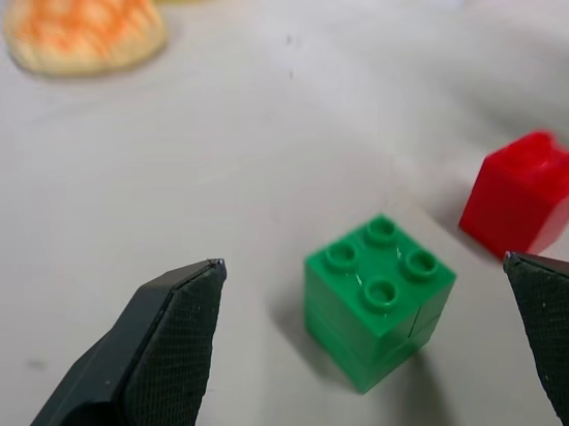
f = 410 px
Prompt: Rotate this picture by 180°. Which side is the green cube seen at <376, 295> on relative to the red cube seen at <532, 185>, left or right?
Options: left | right
Response: right

Prompt: To make the red cube seen at <532, 185>'s bounding box enclose the green cube seen at <376, 295> as well, do you extend it on the left or right side?
Options: left | right
Response: left

Prompt: A curtain is lowered over the photo from its top edge. Which of the red cube seen at <532, 185> or the green cube seen at <376, 295> gets covered first?
Options: the red cube | the green cube
Response: the red cube

